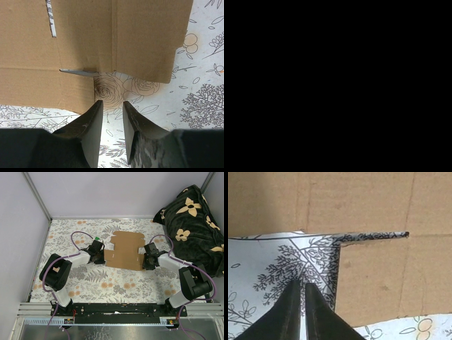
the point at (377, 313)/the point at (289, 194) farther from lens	the point at (377, 313)
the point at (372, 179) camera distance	14 centimeters
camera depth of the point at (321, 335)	9 centimeters
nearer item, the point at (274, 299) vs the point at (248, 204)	the point at (248, 204)
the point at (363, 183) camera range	14 centimeters
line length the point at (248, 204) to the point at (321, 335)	7 centimeters
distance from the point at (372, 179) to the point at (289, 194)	4 centimeters
